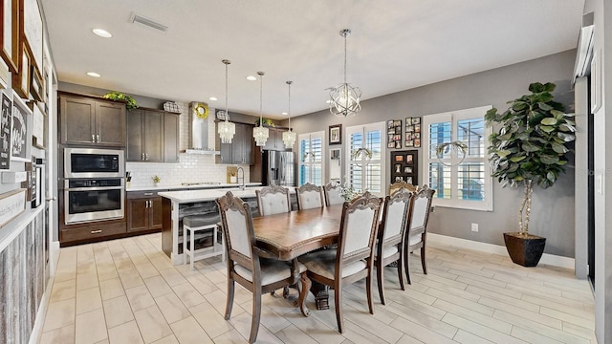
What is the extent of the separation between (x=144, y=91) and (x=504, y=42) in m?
5.63

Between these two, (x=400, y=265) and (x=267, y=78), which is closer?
(x=400, y=265)

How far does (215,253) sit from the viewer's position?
11.5ft

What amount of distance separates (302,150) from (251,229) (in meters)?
5.12

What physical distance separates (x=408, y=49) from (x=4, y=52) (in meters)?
3.41

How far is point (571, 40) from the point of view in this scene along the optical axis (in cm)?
297

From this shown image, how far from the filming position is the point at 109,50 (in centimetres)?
322

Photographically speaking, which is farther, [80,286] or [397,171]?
[397,171]

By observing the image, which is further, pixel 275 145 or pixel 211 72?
pixel 275 145

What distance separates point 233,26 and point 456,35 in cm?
239

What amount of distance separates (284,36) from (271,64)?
2.62 ft

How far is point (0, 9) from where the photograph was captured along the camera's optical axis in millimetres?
1085

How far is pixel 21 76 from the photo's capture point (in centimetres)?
147

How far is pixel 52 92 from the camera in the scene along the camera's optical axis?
3.49 meters

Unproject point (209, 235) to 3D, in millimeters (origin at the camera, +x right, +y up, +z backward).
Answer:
(-1334, -883, -3627)

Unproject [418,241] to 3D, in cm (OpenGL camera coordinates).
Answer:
(130, -80, -301)

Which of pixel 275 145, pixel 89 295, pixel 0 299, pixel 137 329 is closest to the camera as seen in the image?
pixel 0 299

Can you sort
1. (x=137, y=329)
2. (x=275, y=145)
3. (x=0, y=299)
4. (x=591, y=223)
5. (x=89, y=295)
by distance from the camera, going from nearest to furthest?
(x=0, y=299) < (x=137, y=329) < (x=89, y=295) < (x=591, y=223) < (x=275, y=145)

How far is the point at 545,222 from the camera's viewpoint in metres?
3.41

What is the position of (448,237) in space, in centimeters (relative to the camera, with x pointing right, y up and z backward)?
(233, -107, -425)

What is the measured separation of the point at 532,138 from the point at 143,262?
5158mm

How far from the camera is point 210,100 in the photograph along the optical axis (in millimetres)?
5562

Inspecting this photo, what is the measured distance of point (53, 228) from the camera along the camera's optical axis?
3.77m
